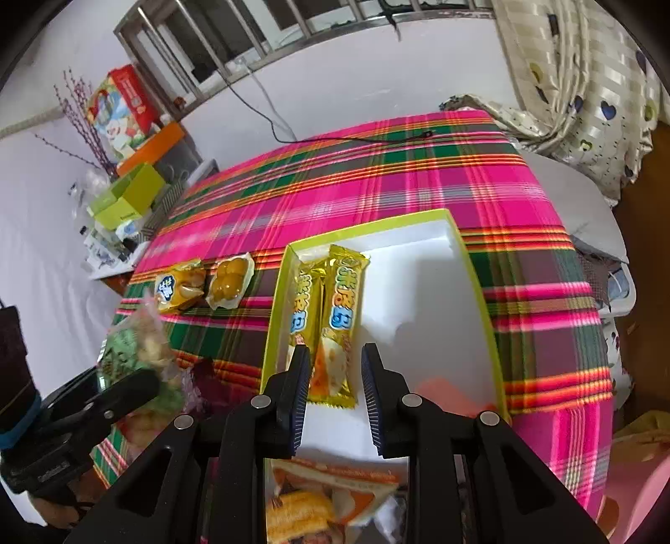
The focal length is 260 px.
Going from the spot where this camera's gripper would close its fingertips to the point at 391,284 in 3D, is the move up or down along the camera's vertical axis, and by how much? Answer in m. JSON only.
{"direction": "up", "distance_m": 0.036}

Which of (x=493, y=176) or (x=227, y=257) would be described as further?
(x=227, y=257)

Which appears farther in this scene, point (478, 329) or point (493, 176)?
point (493, 176)

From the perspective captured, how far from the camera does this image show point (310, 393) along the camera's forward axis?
0.160 meters

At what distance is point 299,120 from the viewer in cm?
63.9

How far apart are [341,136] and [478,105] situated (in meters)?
0.353

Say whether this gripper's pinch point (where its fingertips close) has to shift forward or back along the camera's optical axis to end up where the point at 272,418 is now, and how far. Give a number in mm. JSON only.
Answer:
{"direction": "back", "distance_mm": 57}

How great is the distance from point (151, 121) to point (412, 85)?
811mm

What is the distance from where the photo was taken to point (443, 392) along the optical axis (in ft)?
0.407

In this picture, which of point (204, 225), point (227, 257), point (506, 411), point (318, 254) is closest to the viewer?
point (506, 411)

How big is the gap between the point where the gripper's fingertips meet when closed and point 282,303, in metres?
0.095

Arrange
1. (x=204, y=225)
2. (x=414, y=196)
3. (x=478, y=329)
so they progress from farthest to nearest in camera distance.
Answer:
(x=204, y=225)
(x=414, y=196)
(x=478, y=329)

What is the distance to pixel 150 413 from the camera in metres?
0.113

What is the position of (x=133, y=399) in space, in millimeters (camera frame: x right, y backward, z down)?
(-112, -100, 64)

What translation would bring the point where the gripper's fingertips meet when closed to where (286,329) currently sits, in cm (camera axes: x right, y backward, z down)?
(-4.0, -7.3, 0.0)

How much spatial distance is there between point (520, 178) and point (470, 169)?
67mm

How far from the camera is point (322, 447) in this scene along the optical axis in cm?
15.8

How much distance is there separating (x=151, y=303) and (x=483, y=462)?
174mm

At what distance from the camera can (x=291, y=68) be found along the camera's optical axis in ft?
1.637

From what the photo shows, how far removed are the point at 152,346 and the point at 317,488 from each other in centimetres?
11.9

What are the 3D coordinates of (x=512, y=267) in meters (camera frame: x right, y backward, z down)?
(0.151, -0.180, -0.014)

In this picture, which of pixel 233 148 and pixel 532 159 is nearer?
pixel 532 159

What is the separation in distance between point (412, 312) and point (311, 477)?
139 mm

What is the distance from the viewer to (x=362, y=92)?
1.754 ft

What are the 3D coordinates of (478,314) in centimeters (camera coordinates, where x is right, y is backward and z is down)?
(9.8, -15.5, 2.0)

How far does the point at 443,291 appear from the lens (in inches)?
7.54

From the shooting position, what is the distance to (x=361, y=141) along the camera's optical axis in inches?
15.58
